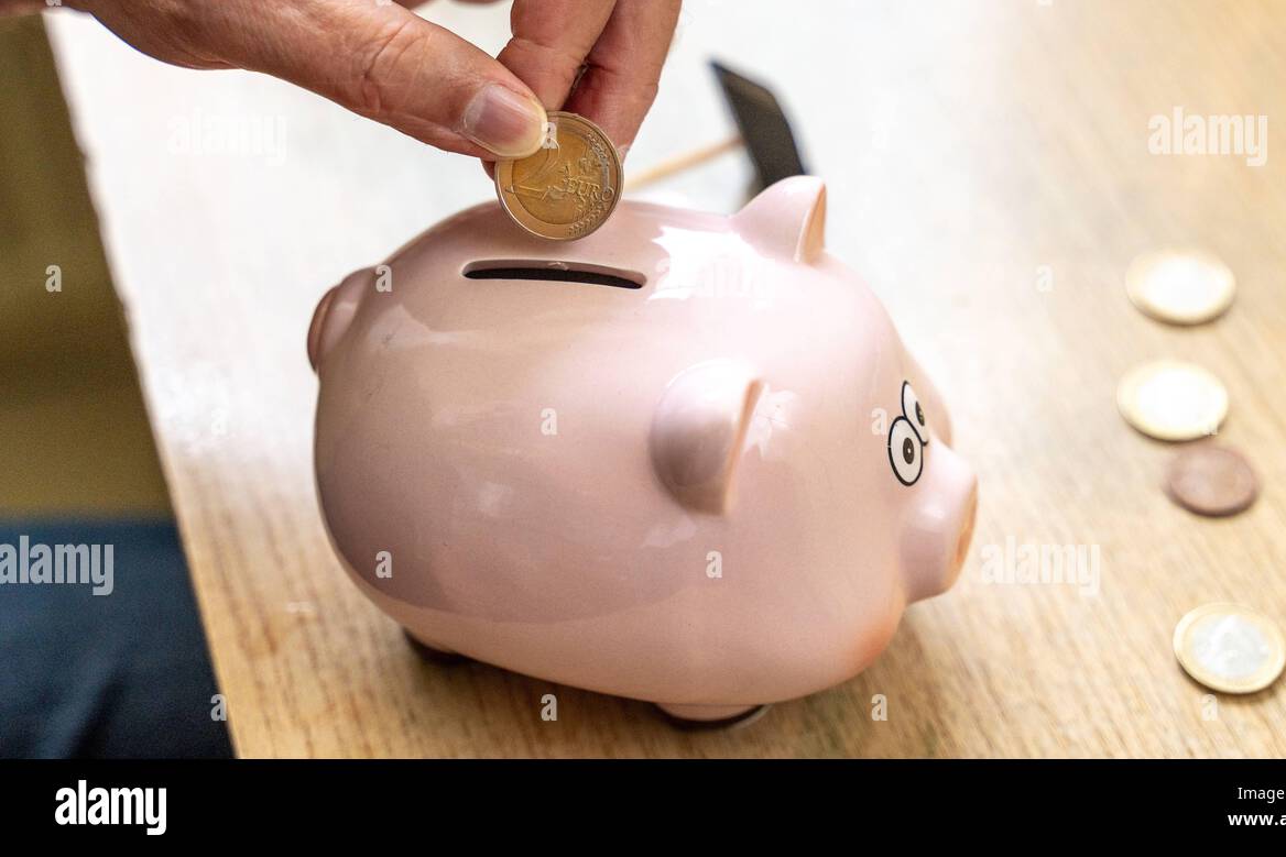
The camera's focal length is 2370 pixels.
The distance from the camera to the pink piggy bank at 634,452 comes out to 47.3 centimetres.
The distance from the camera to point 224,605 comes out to 56.7 centimetres.
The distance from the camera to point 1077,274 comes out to 64.0 centimetres.
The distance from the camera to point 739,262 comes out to 49.7 centimetres.
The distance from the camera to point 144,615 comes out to 54.2 centimetres.
